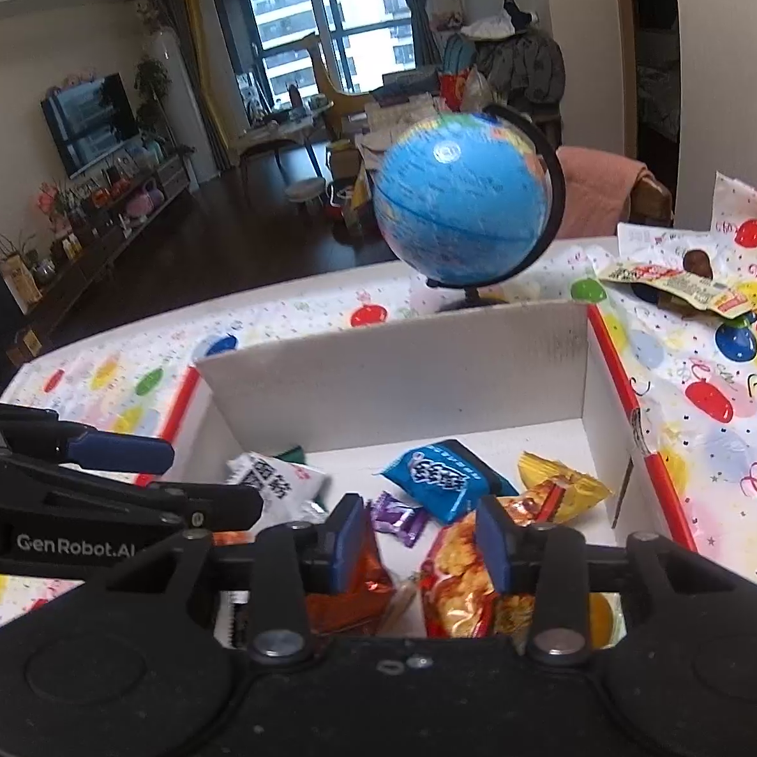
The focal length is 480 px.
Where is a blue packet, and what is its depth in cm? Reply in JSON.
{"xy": [443, 477], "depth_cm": 29.1}
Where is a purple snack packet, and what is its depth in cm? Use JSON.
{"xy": [394, 517], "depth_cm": 31.7}
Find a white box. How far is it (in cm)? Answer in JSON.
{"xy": [507, 382], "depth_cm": 33.2}
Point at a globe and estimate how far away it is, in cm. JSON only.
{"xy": [461, 186], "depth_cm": 29.9}
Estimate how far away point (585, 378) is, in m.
0.328
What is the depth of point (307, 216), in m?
2.745
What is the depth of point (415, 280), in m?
0.543
